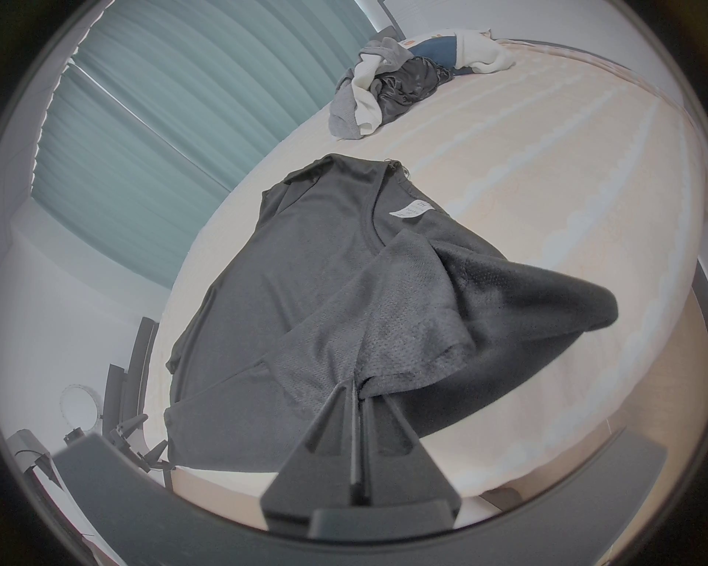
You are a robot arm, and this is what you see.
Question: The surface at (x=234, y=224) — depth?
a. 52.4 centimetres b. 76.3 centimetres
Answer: a

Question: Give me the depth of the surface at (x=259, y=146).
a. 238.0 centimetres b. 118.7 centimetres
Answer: b

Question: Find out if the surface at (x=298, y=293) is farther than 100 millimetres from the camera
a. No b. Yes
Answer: b

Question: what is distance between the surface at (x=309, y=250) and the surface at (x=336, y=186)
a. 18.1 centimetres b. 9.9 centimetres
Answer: b

